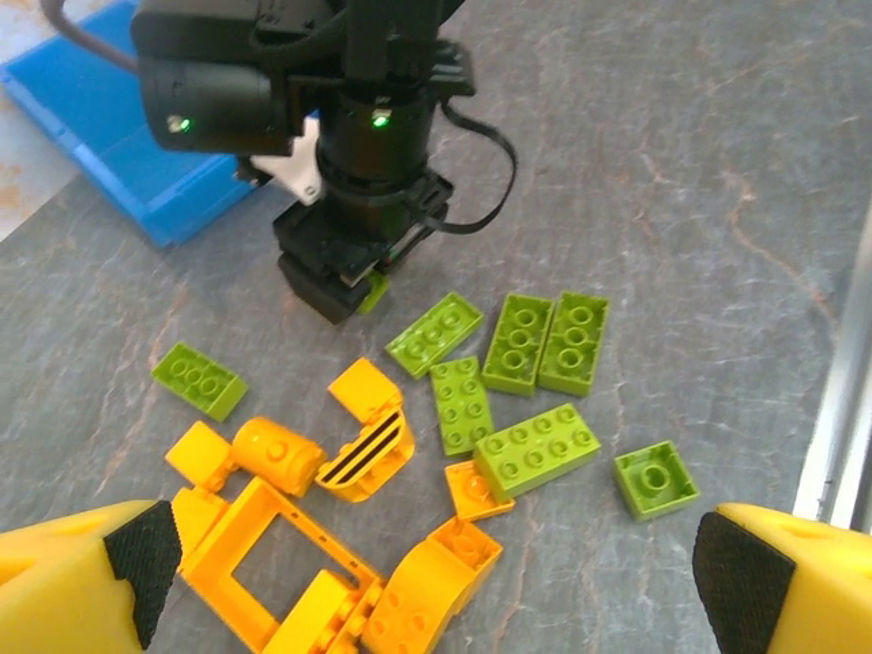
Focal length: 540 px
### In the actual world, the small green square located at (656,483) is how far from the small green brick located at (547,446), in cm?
6.1

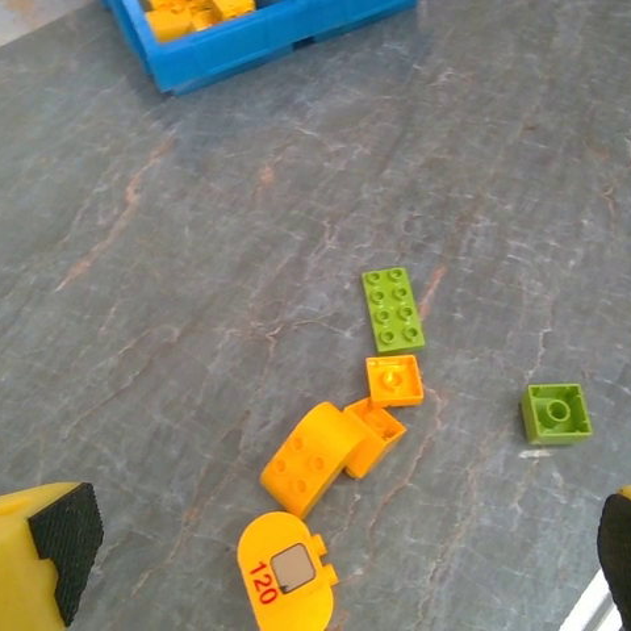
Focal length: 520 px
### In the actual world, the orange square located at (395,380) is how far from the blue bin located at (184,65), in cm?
33.2

